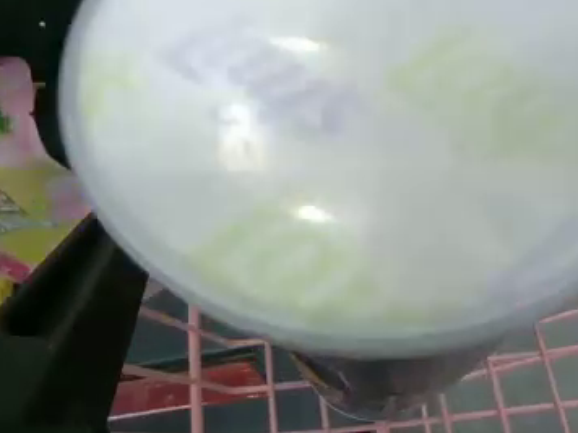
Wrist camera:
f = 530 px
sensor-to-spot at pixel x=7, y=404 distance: 0.07 meters
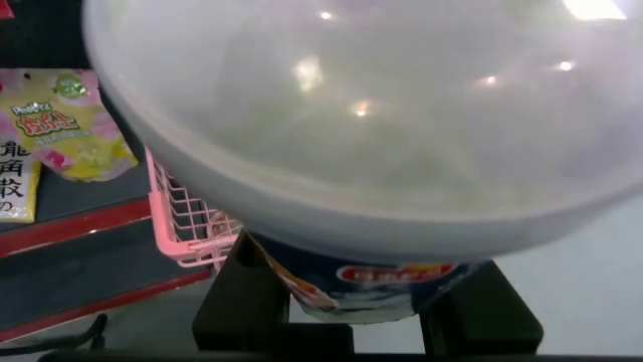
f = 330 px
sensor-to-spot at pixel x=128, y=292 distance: 0.89 meters
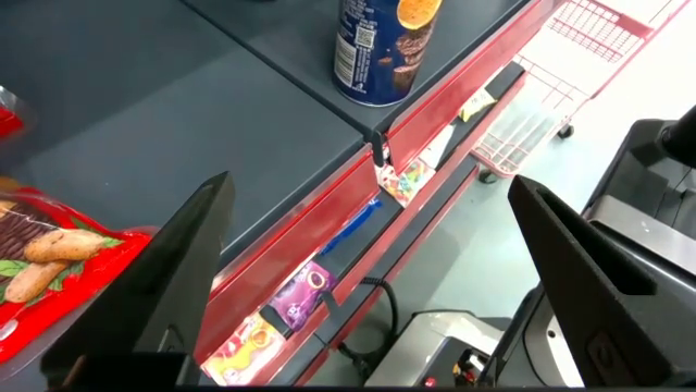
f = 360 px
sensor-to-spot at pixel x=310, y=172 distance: 0.24 meters
